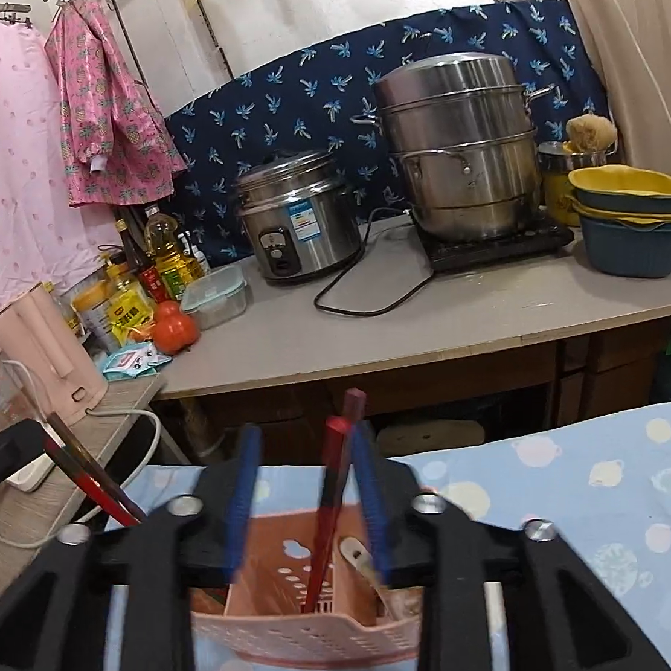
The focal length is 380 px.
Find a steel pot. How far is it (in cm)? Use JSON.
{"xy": [297, 210], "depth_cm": 70.4}
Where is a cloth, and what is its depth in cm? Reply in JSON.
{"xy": [109, 115], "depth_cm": 75.6}
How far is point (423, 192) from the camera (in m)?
0.589
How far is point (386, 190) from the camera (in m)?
0.949
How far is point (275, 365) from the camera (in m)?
0.561
